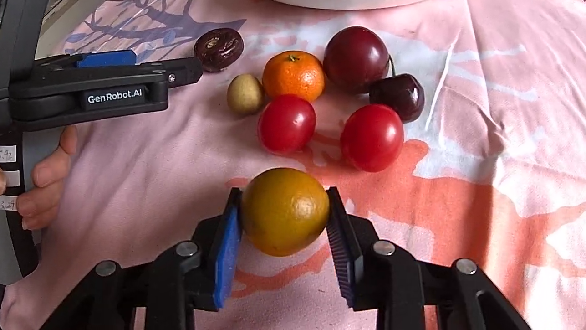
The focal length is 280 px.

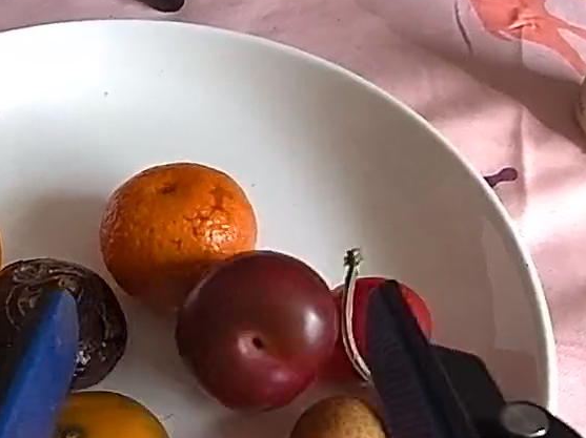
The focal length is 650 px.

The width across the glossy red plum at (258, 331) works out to 3.9cm.
